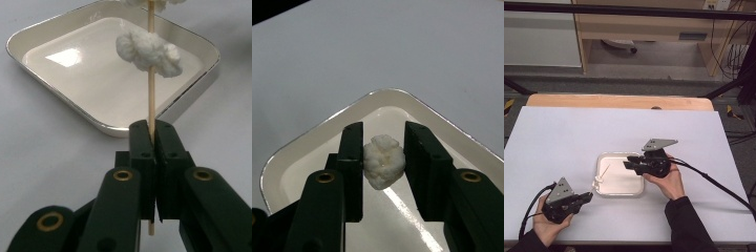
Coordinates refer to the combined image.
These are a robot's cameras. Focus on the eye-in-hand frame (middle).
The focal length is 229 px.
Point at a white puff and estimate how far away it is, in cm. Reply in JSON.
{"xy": [383, 161], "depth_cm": 8.4}
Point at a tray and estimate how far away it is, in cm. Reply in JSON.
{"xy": [300, 152], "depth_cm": 20.5}
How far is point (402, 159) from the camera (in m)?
0.09
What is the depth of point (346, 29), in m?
0.35
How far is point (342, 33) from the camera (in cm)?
34.9
